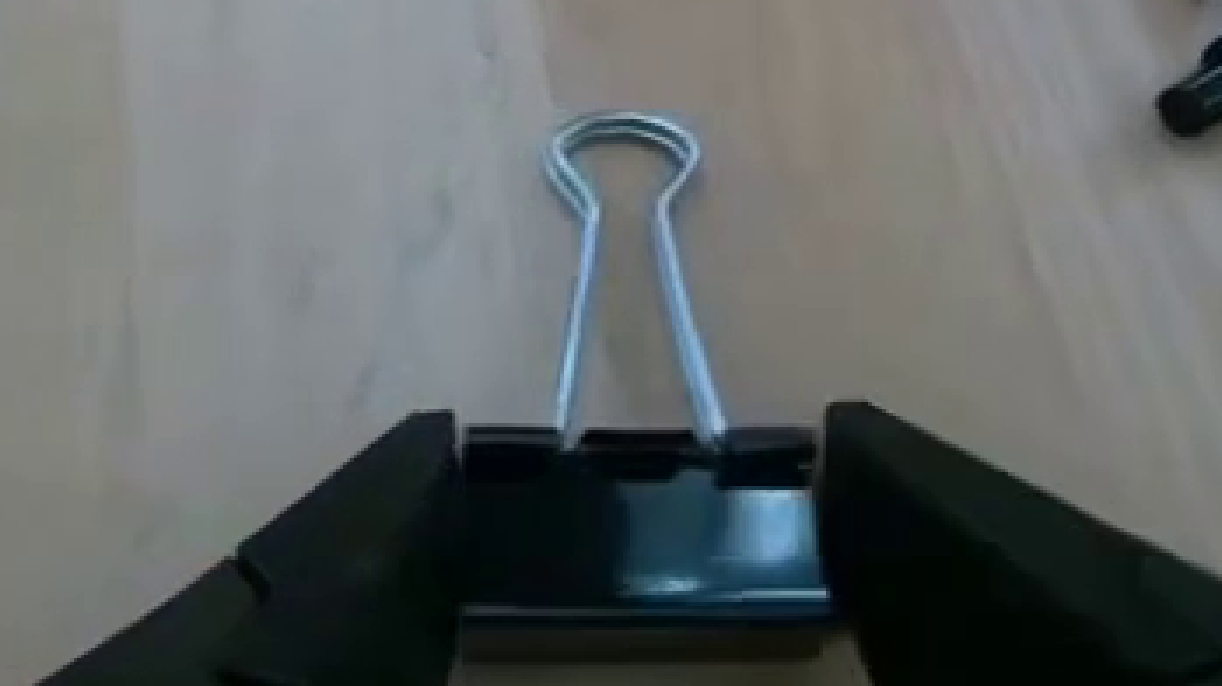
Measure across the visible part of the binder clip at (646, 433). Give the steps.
Real span ≈ 5.5 cm
Edges: (646, 113), (646, 656)
Apparent span = 656 - 113 = 543 px
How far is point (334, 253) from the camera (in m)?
0.11
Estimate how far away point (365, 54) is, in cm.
12.3
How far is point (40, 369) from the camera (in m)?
0.11
